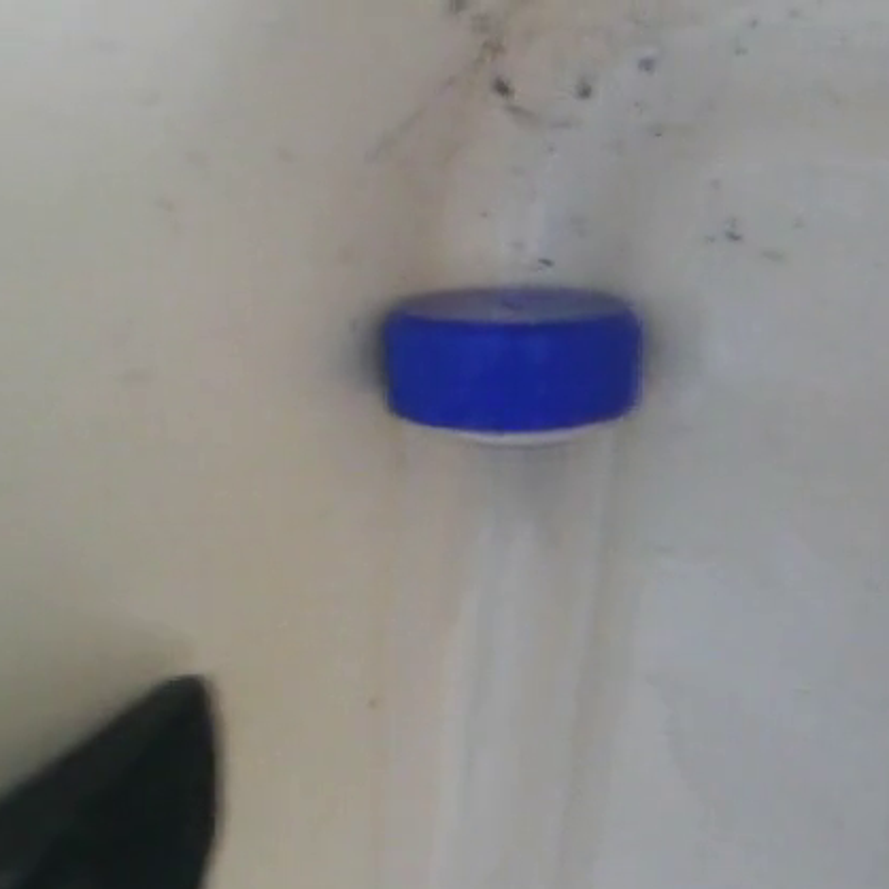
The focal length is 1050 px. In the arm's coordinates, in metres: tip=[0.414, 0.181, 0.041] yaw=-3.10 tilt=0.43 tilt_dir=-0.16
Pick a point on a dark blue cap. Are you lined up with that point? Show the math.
Dark blue cap: pixel (490, 360)
Where the gripper would land: (668, 621)
Offset right in the picture ≈ -0.015 m
Offset up in the picture ≈ 0.042 m
Picture right, in the arm's axes = (cos(yaw), sin(yaw)) = (cos(-3.10), sin(-3.10)) = (-0.999, -0.042)
Picture up, in the arm's axes = (-sin(yaw), cos(yaw)) = (0.042, -0.999)
Move = offset right × picture right + offset up × picture up = -0.015 × (-0.999, -0.042) + 0.042 × (0.042, -0.999) = (0.017, -0.041) m
New position = tip + move = (0.414, 0.181) + (0.017, -0.041) = (0.431, 0.140) m
Length of the move = √(0.017² + (-0.041)²) = 0.044 m
Lined up (within 0.02 m)? 0.044 ≥ 0.02, so no
